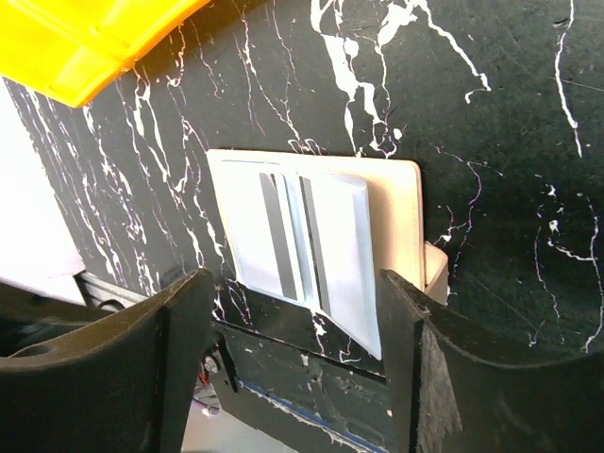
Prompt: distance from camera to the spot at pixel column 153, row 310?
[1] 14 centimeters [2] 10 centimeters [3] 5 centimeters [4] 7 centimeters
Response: 2

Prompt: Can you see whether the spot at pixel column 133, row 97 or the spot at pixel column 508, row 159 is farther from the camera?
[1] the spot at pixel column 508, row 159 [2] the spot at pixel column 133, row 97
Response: 2

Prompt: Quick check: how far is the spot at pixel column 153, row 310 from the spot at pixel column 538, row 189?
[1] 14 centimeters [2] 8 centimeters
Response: 1

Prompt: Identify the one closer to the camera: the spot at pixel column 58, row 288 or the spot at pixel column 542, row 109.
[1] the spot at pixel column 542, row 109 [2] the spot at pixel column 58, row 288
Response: 1

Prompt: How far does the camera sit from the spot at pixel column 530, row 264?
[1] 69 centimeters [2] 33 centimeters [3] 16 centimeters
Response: 3

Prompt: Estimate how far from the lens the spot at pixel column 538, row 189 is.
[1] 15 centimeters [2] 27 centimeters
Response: 1

